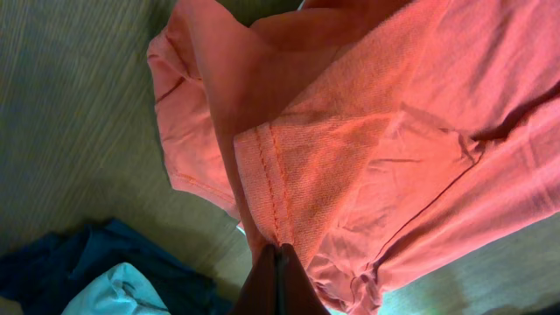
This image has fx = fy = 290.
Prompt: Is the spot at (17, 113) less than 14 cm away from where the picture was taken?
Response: No

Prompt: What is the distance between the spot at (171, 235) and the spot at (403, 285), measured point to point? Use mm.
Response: The distance is about 268 mm.

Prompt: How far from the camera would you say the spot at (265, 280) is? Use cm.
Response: 6.9 cm.

